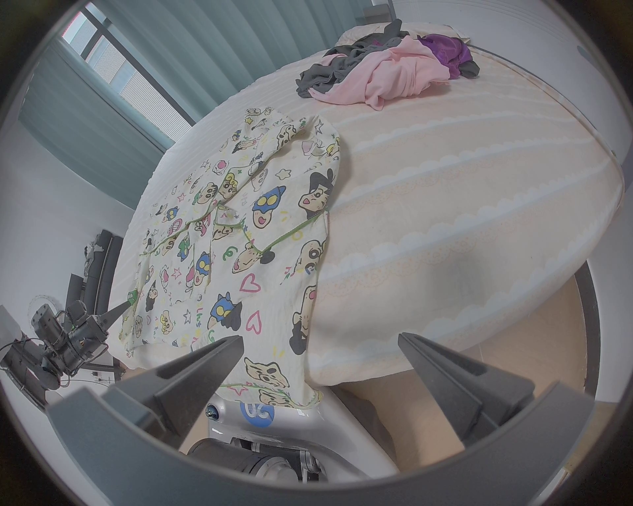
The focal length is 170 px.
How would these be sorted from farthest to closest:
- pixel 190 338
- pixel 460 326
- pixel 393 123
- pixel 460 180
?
pixel 393 123, pixel 190 338, pixel 460 180, pixel 460 326

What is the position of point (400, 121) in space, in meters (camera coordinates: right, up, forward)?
(0.124, 0.192, 0.195)

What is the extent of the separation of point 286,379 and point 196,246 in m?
0.24

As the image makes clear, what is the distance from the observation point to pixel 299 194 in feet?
0.57

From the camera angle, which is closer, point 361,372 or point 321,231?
point 361,372

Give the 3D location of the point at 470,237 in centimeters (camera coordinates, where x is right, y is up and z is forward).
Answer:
(13.8, 1.4, 11.9)

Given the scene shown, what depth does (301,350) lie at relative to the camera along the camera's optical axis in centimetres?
13.5

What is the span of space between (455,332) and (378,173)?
17.4 centimetres

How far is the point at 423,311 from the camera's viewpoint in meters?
0.12

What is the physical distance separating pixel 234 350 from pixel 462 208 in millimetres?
214

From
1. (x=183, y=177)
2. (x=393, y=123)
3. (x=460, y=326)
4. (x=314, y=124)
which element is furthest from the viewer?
(x=183, y=177)

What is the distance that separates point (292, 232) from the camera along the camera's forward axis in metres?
0.18

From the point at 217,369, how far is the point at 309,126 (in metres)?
0.30

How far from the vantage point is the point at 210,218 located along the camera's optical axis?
0.832 feet

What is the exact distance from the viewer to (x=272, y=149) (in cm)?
24.5

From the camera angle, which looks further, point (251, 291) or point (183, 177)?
point (183, 177)

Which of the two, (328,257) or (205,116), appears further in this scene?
(205,116)

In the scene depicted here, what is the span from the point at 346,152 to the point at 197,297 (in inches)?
11.08

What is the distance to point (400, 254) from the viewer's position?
138 mm

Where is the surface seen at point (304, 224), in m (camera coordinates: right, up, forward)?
(-0.012, 0.030, 0.177)

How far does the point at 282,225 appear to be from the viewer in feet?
0.59

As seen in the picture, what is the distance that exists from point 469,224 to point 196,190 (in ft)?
1.61

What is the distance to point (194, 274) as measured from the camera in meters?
0.22
